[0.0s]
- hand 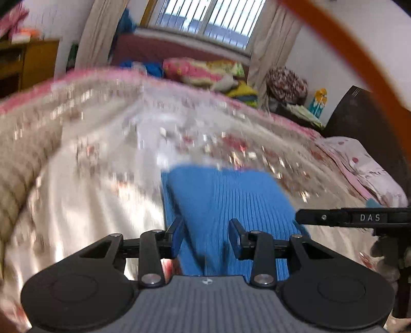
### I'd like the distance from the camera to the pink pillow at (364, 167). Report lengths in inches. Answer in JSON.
{"estimate_in": 29.5}

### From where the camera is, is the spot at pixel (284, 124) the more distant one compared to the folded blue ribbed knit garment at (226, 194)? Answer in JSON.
{"estimate": true}

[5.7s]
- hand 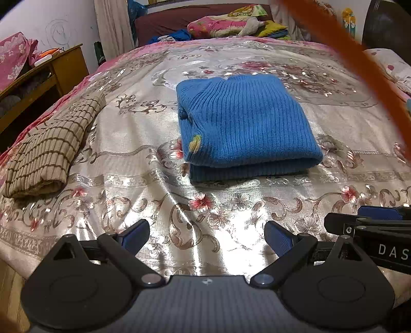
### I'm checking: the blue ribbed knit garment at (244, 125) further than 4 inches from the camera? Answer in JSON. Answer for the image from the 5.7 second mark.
{"estimate": true}

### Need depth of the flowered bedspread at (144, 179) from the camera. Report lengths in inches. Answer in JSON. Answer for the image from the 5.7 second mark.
{"estimate_in": 9.1}

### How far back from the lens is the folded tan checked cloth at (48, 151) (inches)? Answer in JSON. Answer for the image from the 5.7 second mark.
{"estimate_in": 9.1}

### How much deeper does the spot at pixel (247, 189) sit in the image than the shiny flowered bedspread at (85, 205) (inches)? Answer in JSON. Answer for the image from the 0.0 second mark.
{"estimate_in": 2.3}

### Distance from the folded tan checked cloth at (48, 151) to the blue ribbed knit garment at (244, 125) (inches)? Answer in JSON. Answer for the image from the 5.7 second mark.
{"estimate_in": 12.0}

